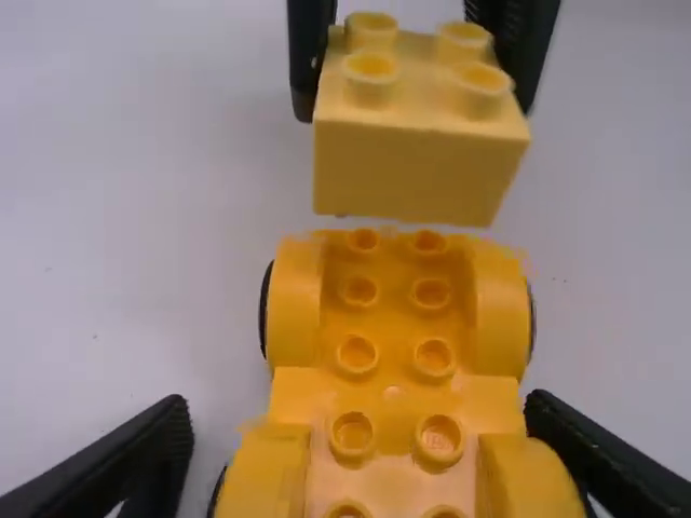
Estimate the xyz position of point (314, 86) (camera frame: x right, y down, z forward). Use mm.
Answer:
(-7, -30, 71)

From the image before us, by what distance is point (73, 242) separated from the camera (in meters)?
0.140

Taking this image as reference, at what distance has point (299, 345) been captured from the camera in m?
0.087

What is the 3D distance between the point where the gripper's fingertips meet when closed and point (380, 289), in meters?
0.029

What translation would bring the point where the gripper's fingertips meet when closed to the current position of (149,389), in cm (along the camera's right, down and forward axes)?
(-5.3, -0.2, 1.2)

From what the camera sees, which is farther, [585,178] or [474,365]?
[585,178]

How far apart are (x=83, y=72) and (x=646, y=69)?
11.59 inches

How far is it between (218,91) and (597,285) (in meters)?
0.185

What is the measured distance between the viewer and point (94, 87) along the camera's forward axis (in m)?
0.209

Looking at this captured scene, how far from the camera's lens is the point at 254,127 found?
0.184 m

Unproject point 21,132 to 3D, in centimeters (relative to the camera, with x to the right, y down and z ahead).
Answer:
(-14.6, -5.7, 18.3)

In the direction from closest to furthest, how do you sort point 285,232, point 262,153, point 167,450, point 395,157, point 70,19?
point 395,157 < point 167,450 < point 285,232 < point 262,153 < point 70,19

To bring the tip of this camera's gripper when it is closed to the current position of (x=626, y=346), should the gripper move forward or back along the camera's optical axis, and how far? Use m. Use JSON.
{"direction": "forward", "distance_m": 0.018}

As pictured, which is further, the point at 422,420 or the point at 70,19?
the point at 70,19

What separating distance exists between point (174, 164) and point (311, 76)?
0.384 feet

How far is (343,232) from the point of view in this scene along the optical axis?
0.357 ft

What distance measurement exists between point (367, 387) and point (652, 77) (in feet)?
0.754

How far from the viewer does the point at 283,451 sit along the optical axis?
6.7 centimetres

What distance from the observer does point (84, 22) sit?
0.264m

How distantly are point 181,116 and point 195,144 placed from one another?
0.083 ft

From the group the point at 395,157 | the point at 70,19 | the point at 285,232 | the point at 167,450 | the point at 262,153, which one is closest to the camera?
the point at 395,157

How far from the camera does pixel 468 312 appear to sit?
0.090m

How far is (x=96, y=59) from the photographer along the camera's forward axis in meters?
0.229

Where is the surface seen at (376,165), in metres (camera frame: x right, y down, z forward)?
(0.003, -0.015, 0.064)

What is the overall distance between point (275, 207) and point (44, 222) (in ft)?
0.264

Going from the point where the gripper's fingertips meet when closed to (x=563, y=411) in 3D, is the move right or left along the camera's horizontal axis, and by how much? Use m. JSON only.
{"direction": "right", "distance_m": 0.039}

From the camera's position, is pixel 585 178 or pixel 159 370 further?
pixel 585 178
